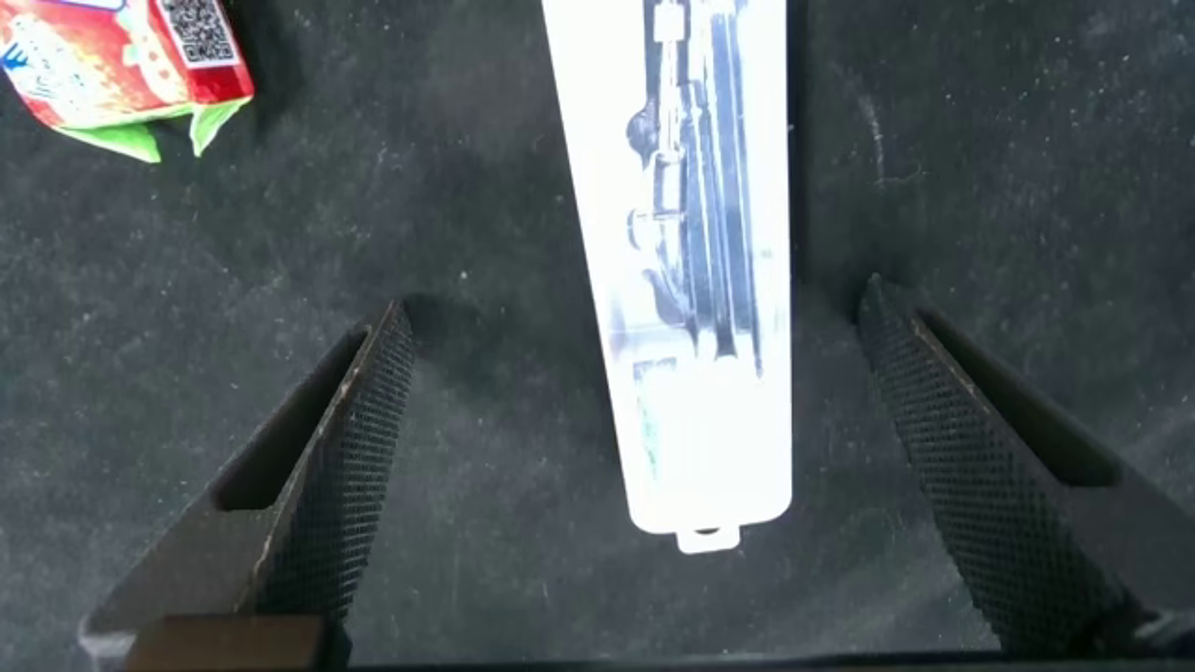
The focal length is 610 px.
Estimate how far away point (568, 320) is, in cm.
12.0
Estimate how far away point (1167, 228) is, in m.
0.110
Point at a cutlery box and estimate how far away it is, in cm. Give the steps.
Location: (695, 262)
Edges: (591, 277), (790, 272)
Size in pixels = √((790 - 591)² + (277 - 272)²) = 199 px
True size ≈ 3.4 cm
Depth = focal length · true size / size in pixels = 610 · 3.4 / 199 = 10.4 cm
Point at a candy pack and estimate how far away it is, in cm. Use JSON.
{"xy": [122, 68], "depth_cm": 8.6}
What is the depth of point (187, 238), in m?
0.115
